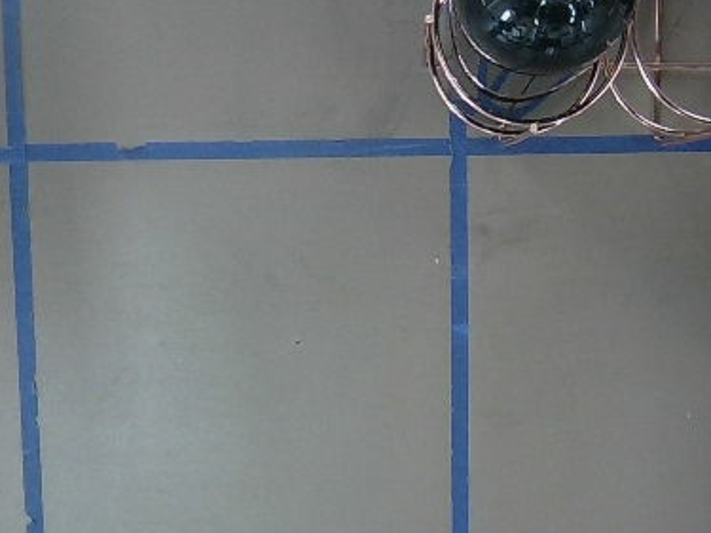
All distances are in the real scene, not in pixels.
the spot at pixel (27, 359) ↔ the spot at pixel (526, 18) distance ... 13.7 inches
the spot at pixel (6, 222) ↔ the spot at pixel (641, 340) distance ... 14.4 inches
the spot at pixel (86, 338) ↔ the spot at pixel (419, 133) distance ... 8.7 inches
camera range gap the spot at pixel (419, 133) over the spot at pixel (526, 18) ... 6.9 inches
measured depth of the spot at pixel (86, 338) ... 20.3 inches
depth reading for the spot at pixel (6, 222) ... 20.2 inches
